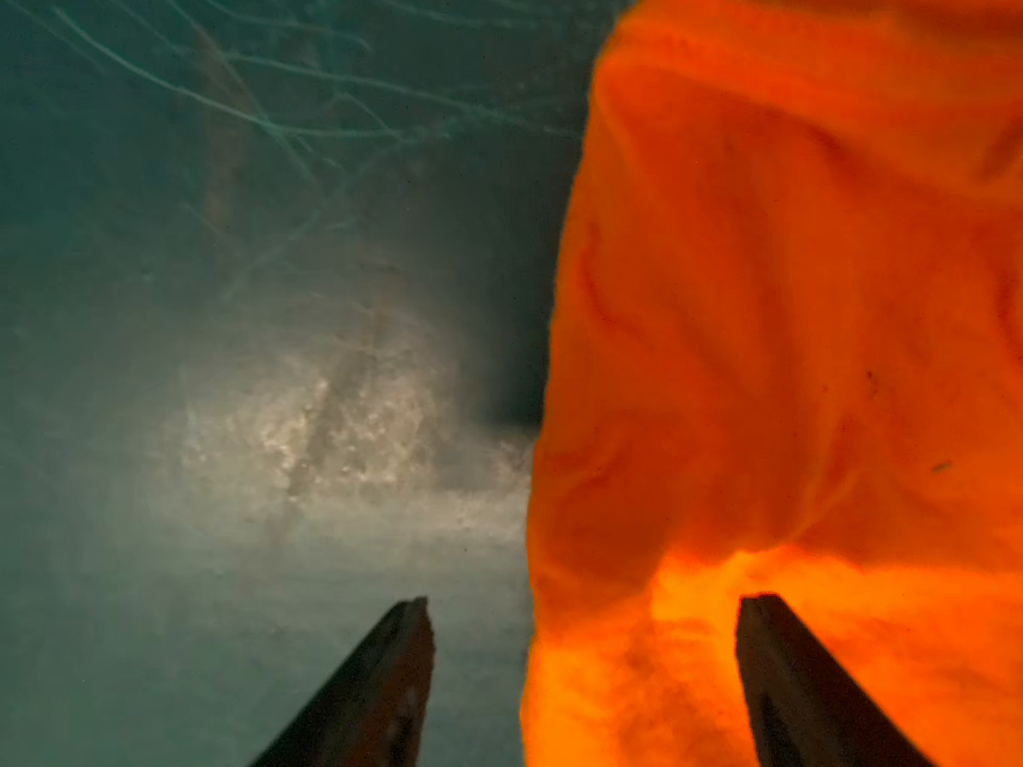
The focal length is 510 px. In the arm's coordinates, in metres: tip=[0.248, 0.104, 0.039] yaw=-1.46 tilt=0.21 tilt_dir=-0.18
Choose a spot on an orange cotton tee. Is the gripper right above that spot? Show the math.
Orange cotton tee: at (924, 395)
Where the gripper would land: (570, 602)
Gap right in the picture ≈ 0.075 m
Gap up in the picture ≈ 0.040 m
Picture right, in the arm's axes = (cos(yaw), sin(yaw)) = (cos(-1.46), sin(-1.46)) = (0.111, -0.994)
Picture up, in the arm's axes = (-sin(yaw), cos(yaw)) = (0.994, 0.111)
Move = gap right · picture right + gap up · picture up = 0.075 · (0.111, -0.994) + 0.040 · (0.994, 0.111) = (0.048, -0.070) m
Target = tip + move = (0.248, 0.104) + (0.048, -0.070) = (0.296, 0.034) m
Length of the move = √(0.048² + (-0.070)²) = 0.085 m
Lined up (within 0.02 m)? 0.085 ≥ 0.02, so no
